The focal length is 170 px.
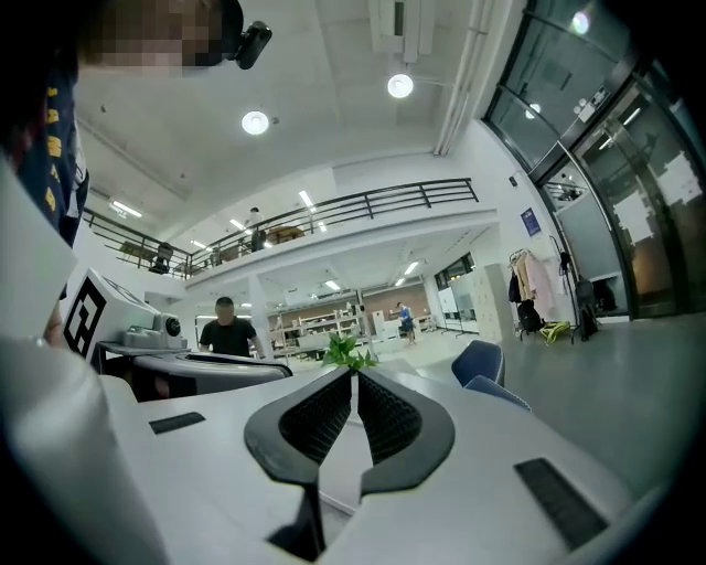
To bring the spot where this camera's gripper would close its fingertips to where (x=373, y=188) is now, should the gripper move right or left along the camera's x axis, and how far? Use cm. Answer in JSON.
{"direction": "right", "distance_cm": 47.4}

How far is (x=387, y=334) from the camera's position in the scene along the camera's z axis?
5.80m

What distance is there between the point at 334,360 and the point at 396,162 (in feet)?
15.74

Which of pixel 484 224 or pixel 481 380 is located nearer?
pixel 481 380

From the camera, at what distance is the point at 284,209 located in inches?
222.46

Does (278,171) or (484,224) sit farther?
(278,171)

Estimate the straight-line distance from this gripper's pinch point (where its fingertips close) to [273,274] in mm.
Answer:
3842

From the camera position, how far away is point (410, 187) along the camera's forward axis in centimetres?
339.7

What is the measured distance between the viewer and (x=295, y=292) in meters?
3.07

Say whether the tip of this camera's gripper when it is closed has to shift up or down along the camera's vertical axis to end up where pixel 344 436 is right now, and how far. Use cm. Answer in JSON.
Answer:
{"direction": "down", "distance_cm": 40.5}

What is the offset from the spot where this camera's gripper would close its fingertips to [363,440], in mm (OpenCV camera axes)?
(34, 389, 265)

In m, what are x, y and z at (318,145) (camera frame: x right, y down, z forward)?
(-0.901, -3.548, 3.434)

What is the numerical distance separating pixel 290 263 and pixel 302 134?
3.38 m

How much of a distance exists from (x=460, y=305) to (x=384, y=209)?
4.33m

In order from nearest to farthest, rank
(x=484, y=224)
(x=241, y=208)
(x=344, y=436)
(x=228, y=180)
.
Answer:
(x=344, y=436)
(x=484, y=224)
(x=228, y=180)
(x=241, y=208)

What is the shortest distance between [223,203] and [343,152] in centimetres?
373.5

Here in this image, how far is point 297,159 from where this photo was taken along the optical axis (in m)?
3.56

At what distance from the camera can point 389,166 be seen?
12.191 ft

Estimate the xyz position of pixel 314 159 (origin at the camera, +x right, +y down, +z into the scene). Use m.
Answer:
(-0.994, -3.216, 3.604)

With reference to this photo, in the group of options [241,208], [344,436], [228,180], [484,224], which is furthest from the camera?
[241,208]

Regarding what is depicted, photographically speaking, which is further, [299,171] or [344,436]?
[299,171]

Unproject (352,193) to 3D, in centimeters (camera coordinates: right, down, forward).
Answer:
(-3.5, -219.3, 368.3)

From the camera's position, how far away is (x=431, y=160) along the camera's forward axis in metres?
3.63

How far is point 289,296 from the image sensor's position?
3.04 m

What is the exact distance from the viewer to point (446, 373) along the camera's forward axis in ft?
8.59

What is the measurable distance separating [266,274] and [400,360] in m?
3.25

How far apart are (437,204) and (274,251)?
367.6 centimetres
